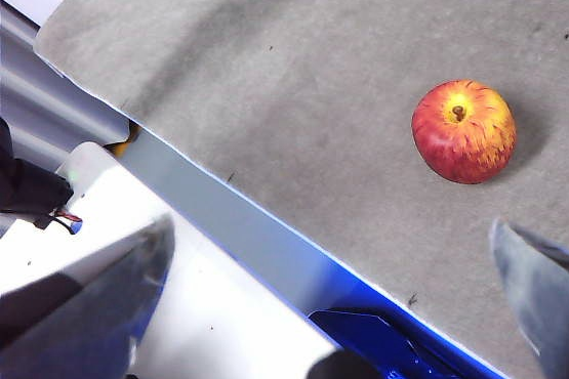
Input: How far left or right should I steer the arm to line up with the apple?
[a] right by 0.09 meters
[b] left by 0.09 meters
Output: a
Input: What forward distance along the tool axis separates the fingertips from the apple?
[a] 0.31 meters
[b] 0.18 meters
Output: b
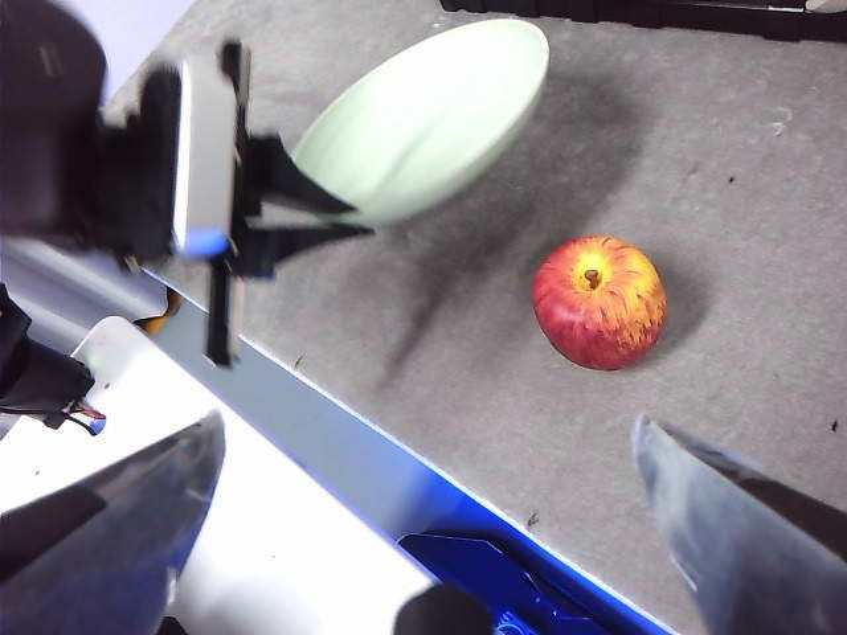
Input: How far left or right should I steer the arm to line up with the apple?
[a] left by 0.09 meters
[b] right by 0.09 meters
Output: b
Input: What forward distance along the tool axis separates the fingertips from the apple?
[a] 0.26 meters
[b] 0.18 meters
Output: b
